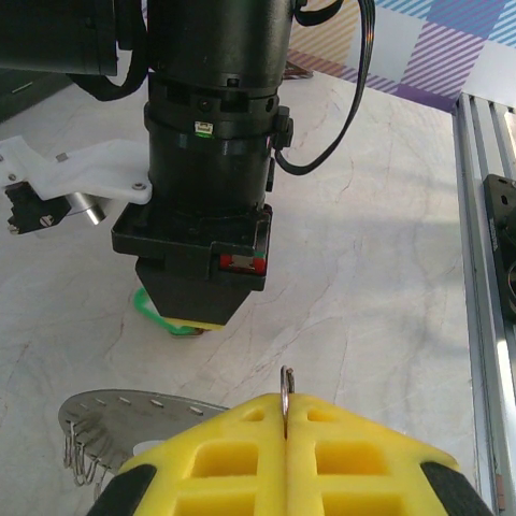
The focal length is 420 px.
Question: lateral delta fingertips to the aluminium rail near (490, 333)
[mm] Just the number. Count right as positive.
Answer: 160

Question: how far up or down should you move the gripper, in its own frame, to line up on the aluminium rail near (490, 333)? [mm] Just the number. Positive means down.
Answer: 122

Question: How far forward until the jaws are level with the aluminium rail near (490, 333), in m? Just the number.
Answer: 0.198

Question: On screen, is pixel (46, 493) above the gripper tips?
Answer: no

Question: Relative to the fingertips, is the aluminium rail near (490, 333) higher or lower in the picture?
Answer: higher

